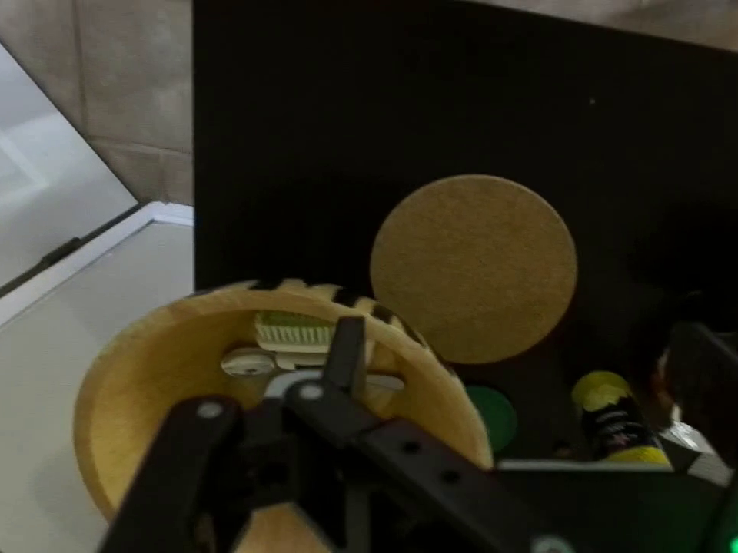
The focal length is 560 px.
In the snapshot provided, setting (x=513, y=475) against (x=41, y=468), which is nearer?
(x=513, y=475)

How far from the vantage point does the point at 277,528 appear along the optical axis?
20.82 inches

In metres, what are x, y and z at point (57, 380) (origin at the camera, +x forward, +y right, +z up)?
(0.773, -0.408, -0.137)

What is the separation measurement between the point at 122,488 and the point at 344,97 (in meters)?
0.360

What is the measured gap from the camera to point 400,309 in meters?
0.517

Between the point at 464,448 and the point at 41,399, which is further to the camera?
the point at 41,399

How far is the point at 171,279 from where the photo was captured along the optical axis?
1.042m

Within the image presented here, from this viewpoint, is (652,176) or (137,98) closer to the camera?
(652,176)

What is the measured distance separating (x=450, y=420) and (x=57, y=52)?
122.3cm

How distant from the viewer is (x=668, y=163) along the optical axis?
441 millimetres

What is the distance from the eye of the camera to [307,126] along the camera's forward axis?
1.522ft

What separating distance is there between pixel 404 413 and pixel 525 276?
0.172 m

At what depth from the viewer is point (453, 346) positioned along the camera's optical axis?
0.527 m

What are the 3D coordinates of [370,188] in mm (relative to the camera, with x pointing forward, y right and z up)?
(479, 2, 75)

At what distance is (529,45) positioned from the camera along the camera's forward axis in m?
0.418

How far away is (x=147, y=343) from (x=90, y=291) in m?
0.641

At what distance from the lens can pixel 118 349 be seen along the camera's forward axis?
407 mm
